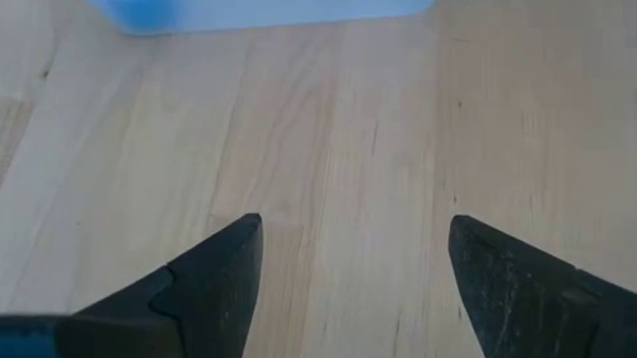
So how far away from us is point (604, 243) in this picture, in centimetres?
The distance from the camera to point (604, 243) is 17.1 cm.
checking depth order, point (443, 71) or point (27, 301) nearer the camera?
Depth-wise, of point (443, 71) and point (27, 301), the nearer is point (27, 301).
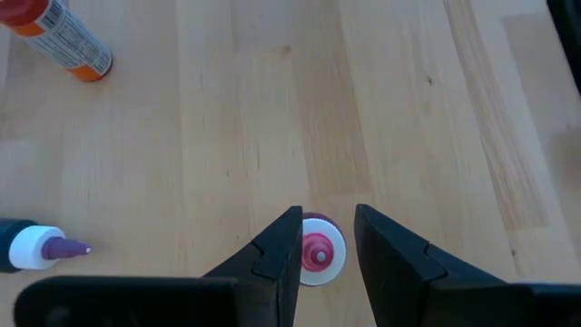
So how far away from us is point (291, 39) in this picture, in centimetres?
The distance from the camera to point (291, 39) is 25.2 cm.
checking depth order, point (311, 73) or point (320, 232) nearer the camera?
Depth-wise, of point (311, 73) and point (320, 232), the nearer is point (320, 232).
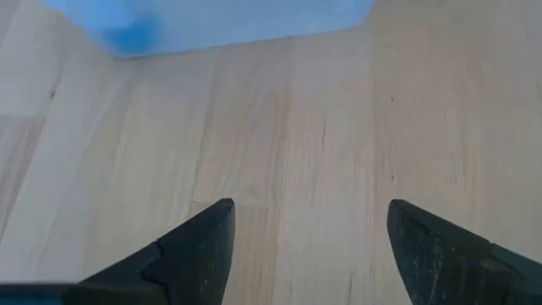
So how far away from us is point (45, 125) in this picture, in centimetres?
The distance from the camera to point (45, 125) is 19.8 cm.
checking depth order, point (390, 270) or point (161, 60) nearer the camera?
Depth-wise, of point (390, 270) and point (161, 60), the nearer is point (390, 270).
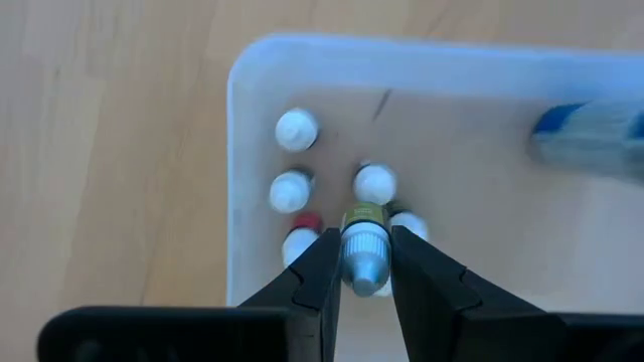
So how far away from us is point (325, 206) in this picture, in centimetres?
The distance from the camera to point (325, 206) is 18.1 cm.
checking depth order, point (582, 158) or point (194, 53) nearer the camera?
Depth-wise, of point (582, 158) and point (194, 53), the nearer is point (582, 158).
